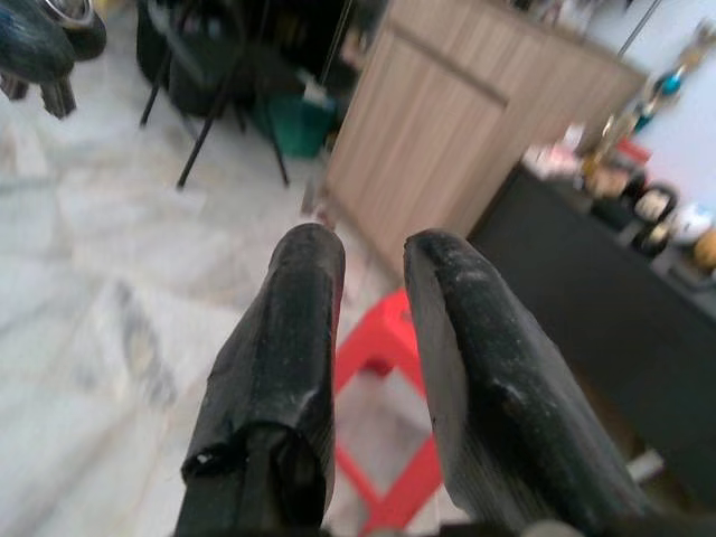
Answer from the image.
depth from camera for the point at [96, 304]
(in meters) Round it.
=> About 1.04 meters from the camera.
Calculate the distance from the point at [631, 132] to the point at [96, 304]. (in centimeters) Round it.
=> 152 centimeters or so.
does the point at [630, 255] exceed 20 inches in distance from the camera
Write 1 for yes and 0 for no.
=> 1
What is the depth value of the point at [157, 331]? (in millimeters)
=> Its depth is about 1043 millimeters.
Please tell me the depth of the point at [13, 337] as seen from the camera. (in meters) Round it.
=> Somewhere near 0.92 meters.
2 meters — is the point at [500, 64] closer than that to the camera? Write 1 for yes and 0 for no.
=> 1
